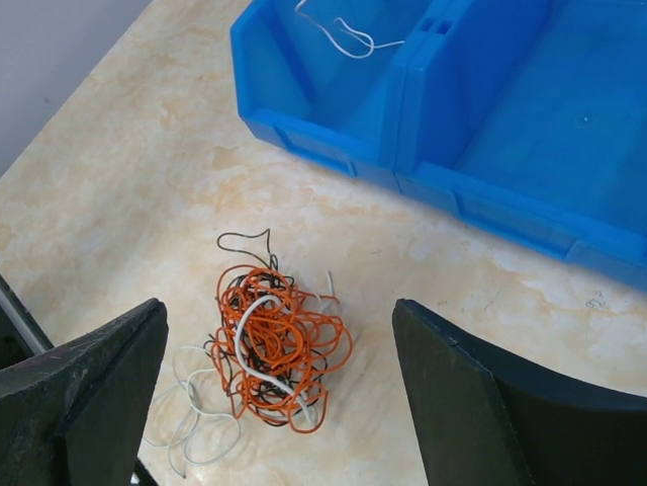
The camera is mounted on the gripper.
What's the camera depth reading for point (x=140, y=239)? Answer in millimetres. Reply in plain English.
Relative to the camera, point (x=140, y=239) sits at a depth of 420mm.
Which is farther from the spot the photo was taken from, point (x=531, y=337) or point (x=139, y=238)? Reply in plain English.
Of the pair point (x=531, y=337) and point (x=139, y=238), the one farther out is point (x=139, y=238).
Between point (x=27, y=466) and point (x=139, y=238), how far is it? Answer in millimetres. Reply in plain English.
Point (x=139, y=238) and point (x=27, y=466) sit about 381mm from each other.
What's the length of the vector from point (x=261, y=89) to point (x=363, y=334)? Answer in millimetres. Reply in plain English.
Measured in 3D, the distance from point (x=261, y=89) to point (x=363, y=334) is 211mm.
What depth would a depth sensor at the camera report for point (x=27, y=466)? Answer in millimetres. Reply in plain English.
Point (x=27, y=466) has a depth from the camera of 66mm.
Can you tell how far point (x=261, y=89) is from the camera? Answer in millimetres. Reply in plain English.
Point (x=261, y=89) has a depth from the camera of 356mm.
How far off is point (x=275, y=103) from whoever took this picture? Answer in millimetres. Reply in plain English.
From the viewpoint of this photo, point (x=275, y=103) is 374mm away.
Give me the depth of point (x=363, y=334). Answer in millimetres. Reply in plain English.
The z-distance from the camera to point (x=363, y=334) is 306mm.
